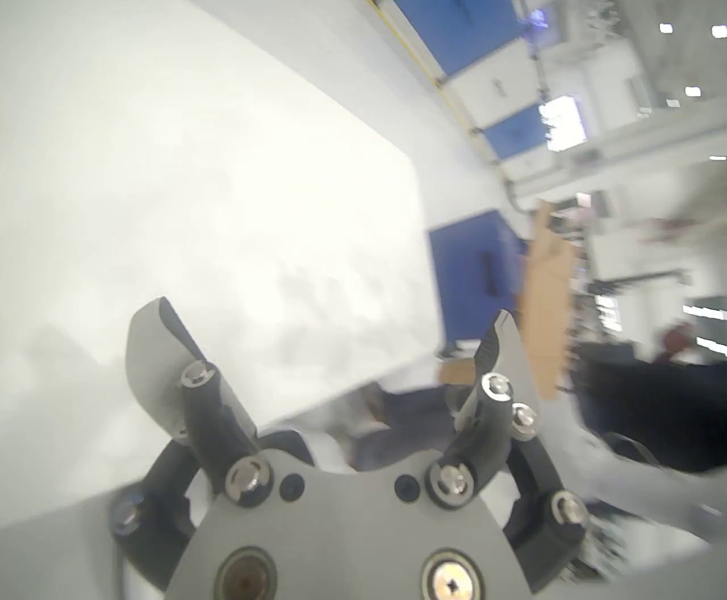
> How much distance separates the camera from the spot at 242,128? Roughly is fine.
~393 millimeters
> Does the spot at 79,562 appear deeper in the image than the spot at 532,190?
Nope
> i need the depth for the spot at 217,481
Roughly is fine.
~61 millimeters
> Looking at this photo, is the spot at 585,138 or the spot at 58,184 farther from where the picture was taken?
The spot at 585,138
